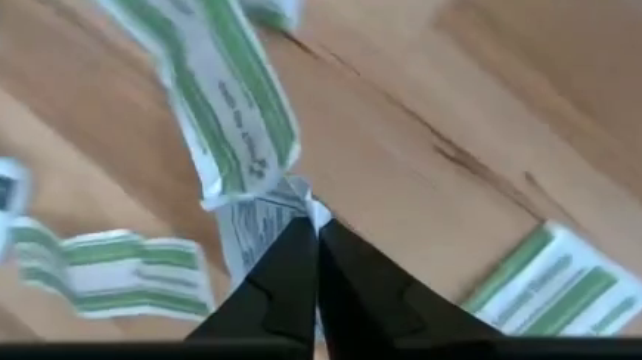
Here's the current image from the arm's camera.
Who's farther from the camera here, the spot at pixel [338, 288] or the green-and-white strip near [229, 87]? The green-and-white strip near [229, 87] is more distant.
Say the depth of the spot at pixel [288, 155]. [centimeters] It's about 12.7 centimeters away.
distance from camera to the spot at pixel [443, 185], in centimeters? I'd say 12.8 centimeters.
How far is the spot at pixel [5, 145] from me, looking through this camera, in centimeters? Its depth is about 15.2 centimeters.
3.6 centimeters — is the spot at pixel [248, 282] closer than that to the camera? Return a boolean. false
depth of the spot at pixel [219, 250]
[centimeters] 15.0 centimeters.
